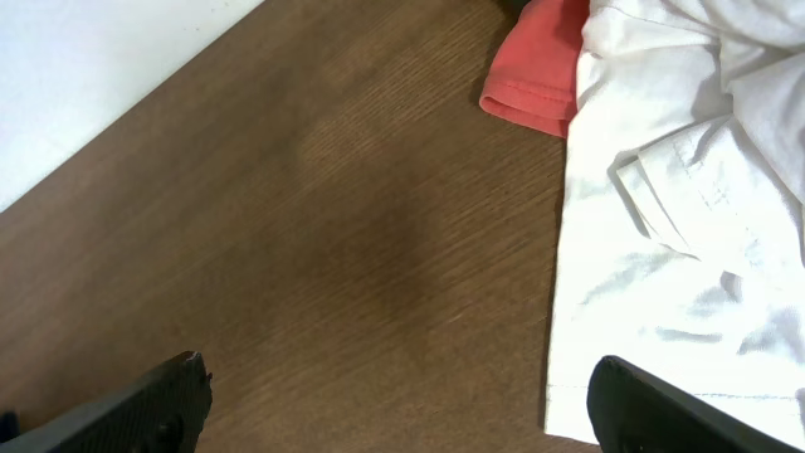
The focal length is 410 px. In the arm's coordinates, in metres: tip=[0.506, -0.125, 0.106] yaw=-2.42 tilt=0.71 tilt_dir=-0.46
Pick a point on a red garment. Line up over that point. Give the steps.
Red garment: pixel (530, 87)
Where the gripper would land: (471, 344)
Error right in the picture ≈ 0.036 m
Error up in the picture ≈ 0.124 m
Picture right, in the arm's axes = (cos(yaw), sin(yaw)) = (cos(-2.42), sin(-2.42)) = (-0.751, -0.661)
Picture up, in the arm's axes = (-sin(yaw), cos(yaw)) = (0.661, -0.751)
Move = error right · picture right + error up · picture up = 0.036 · (-0.751, -0.661) + 0.124 · (0.661, -0.751) = (0.055, -0.117) m
Target = tip + move = (0.506, -0.125) + (0.055, -0.117) = (0.561, -0.242) m
Distance to move = √(0.055² + (-0.117)²) = 0.129 m
Lined up before the move (within 0.02 m)? 0.129 ≥ 0.02, so no
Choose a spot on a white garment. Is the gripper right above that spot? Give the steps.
White garment: pixel (681, 300)
Where the gripper would land: (471, 344)
Error right in the picture ≈ 0.089 m
Error up in the picture ≈ 0.020 m
Picture right, in the arm's axes = (cos(yaw), sin(yaw)) = (cos(-2.42), sin(-2.42)) = (-0.751, -0.661)
Picture up, in the arm's axes = (-sin(yaw), cos(yaw)) = (0.661, -0.751)
Move = error right · picture right + error up · picture up = 0.089 · (-0.751, -0.661) + 0.020 · (0.661, -0.751) = (-0.054, -0.074) m
Target = tip + move = (0.506, -0.125) + (-0.054, -0.074) = (0.452, -0.199) m
Distance to move = √((-0.054)² + (-0.074)²) = 0.092 m
Lined up (within 0.02 m)? 0.092 ≥ 0.02, so no
